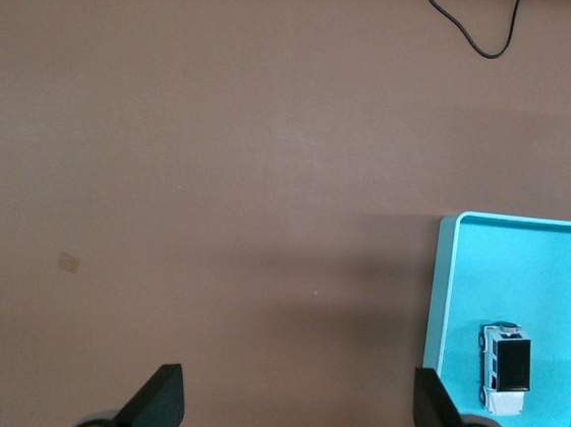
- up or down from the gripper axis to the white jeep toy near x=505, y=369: down
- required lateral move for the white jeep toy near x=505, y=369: right
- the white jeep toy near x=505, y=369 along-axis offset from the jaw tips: 13 inches
